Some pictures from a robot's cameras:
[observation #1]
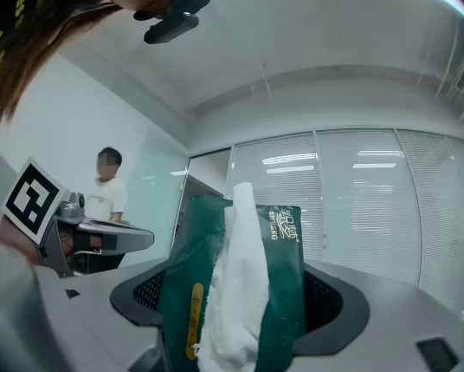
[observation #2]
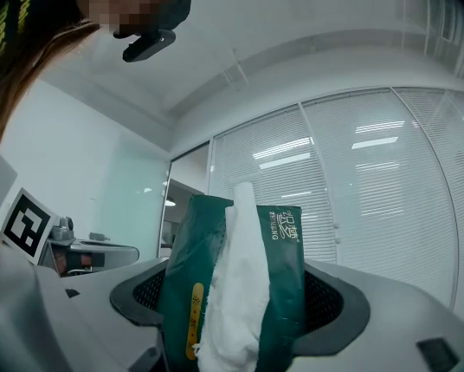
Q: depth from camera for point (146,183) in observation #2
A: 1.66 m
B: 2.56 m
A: A
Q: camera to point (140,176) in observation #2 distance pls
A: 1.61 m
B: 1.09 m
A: A
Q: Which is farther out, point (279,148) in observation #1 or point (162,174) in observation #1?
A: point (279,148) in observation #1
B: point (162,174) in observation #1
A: B
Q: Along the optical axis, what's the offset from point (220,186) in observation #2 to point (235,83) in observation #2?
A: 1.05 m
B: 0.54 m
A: B
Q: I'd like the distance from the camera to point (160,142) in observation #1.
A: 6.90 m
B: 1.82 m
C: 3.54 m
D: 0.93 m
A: B
